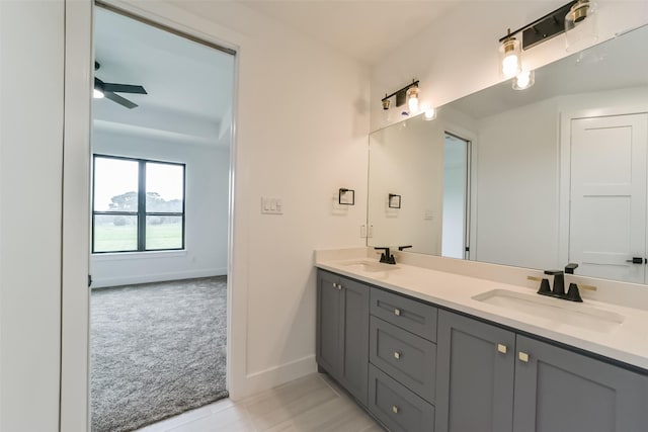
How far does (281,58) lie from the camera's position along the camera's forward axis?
6.07 feet

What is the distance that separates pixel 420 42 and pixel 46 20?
6.77 ft

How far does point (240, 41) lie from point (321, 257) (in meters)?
1.59

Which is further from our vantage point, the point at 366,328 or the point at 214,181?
the point at 214,181

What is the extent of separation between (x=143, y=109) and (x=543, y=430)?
515 centimetres

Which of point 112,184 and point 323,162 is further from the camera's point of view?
point 112,184

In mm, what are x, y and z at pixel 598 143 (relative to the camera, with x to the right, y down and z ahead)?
(1252, -332, 1167)

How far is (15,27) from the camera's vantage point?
2.55 feet

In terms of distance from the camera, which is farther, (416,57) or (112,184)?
(112,184)

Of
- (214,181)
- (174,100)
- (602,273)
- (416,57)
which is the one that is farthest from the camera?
(214,181)

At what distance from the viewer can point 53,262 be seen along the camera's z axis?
1080mm

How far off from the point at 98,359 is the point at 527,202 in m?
3.27

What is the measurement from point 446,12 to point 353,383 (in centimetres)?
250

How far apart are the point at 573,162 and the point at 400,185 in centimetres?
109

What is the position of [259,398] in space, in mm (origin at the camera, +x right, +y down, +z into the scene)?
(-427, 1210, 1701)

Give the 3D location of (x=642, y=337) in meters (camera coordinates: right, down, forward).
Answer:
(0.97, 0.37, 0.78)

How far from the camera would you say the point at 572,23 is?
117cm

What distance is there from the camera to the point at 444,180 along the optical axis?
1843 millimetres

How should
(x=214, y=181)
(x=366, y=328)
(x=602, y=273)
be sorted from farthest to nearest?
1. (x=214, y=181)
2. (x=366, y=328)
3. (x=602, y=273)

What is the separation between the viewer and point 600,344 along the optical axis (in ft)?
2.36

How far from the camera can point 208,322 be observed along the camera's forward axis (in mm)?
2916

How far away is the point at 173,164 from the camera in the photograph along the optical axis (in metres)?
4.84

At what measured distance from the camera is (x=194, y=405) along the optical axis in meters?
1.60
